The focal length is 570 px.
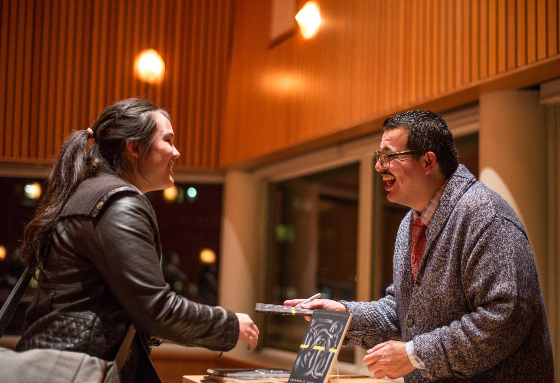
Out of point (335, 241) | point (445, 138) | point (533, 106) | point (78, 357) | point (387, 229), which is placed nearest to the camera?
point (78, 357)

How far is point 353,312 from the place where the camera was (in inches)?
89.4

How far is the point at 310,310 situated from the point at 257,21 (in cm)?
376

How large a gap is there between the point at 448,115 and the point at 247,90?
2167 millimetres

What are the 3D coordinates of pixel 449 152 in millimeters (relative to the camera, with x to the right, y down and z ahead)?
(628, -146, 2111)

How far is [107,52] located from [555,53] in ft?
13.7

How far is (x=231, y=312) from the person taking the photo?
68.2 inches

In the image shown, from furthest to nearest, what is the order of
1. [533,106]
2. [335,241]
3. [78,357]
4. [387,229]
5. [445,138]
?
[335,241], [387,229], [533,106], [445,138], [78,357]

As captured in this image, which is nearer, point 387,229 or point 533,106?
point 533,106

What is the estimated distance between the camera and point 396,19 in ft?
11.9

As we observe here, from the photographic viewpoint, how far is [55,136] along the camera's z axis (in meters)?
5.40

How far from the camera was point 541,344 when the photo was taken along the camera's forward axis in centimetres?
178

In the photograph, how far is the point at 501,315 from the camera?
1.68 metres

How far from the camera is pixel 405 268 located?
2.14 m

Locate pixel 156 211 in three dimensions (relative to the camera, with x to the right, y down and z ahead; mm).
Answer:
(-1281, 205, 5914)

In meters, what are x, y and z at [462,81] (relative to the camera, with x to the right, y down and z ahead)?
(1.00, -0.60, 3.11)

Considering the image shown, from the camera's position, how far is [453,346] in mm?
1739

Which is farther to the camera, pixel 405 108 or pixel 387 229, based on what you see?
pixel 387 229

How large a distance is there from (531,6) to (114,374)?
8.15 ft

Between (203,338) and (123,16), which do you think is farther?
(123,16)

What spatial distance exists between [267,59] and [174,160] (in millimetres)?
3090

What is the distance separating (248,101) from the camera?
518 cm

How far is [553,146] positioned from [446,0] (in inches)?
40.1
